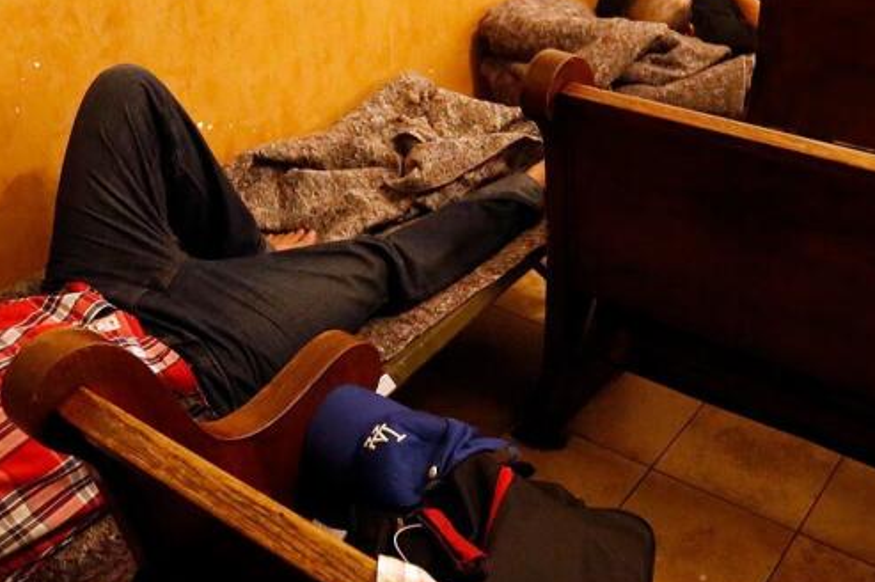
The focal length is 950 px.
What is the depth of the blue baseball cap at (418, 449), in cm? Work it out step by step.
Opposite edges: (329, 391), (506, 450)
Real size ≈ 23.4 cm
Size in pixels = √((506 - 329)² + (450 - 391)²) = 187 px
Distance = focal length × real size / size in pixels = 950 × 23.4 / 187 = 118.9 cm
